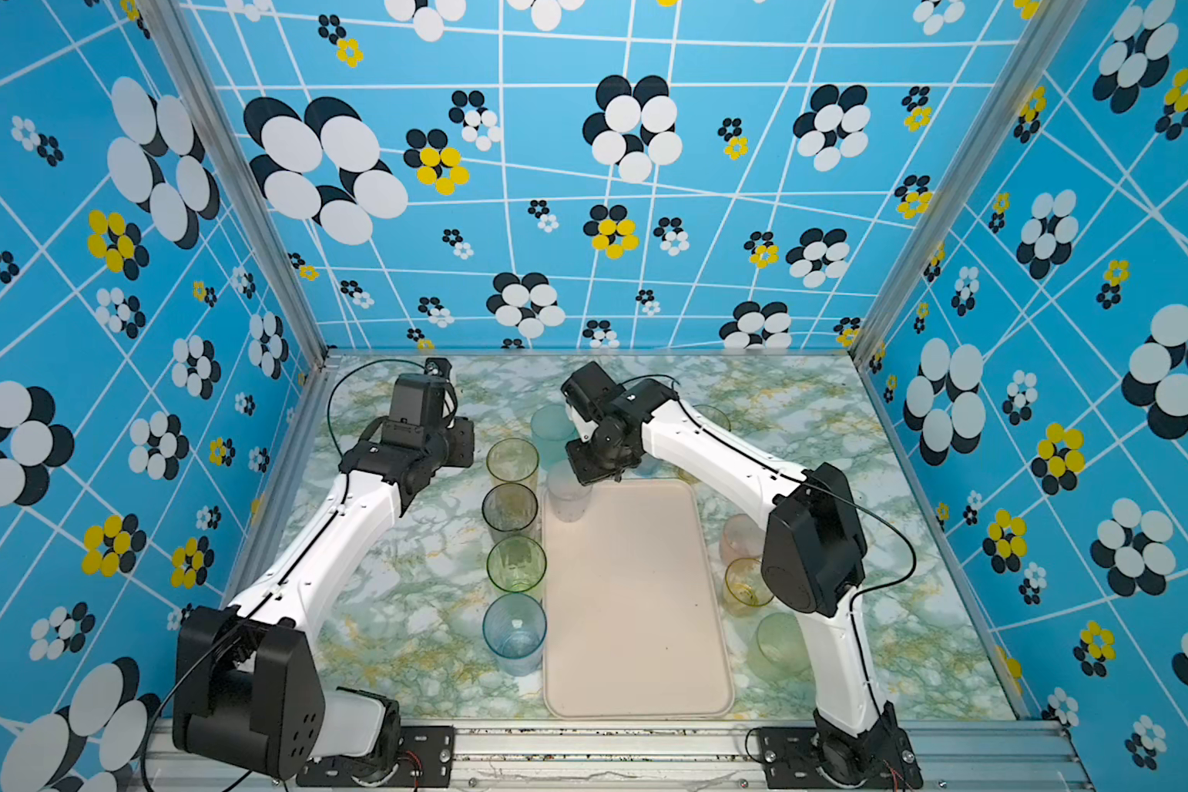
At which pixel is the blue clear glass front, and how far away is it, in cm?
(514, 632), 85.5 cm
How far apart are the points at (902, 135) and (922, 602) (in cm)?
73.7
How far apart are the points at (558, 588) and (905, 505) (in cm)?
62.8
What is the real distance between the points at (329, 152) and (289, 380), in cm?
47.1
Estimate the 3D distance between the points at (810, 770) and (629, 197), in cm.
90.0
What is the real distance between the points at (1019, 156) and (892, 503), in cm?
57.2
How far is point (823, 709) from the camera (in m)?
0.66
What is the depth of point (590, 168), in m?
0.96
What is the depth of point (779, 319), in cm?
121.2
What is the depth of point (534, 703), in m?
0.80
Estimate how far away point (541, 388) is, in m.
1.17
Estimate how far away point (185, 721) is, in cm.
42.7
